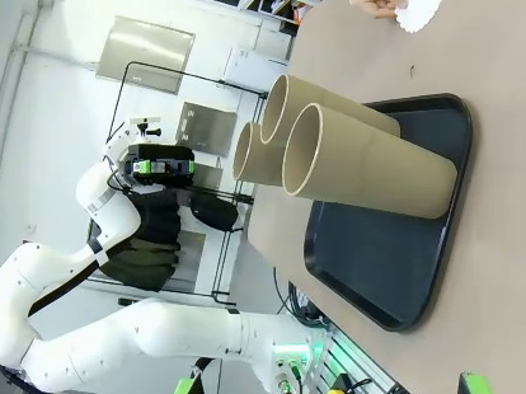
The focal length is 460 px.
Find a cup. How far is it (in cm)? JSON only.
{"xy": [341, 160], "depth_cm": 37.7}
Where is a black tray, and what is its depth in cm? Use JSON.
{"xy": [375, 257], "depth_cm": 56.2}
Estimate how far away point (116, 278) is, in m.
3.927
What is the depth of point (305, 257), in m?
0.728
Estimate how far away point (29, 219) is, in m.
3.605
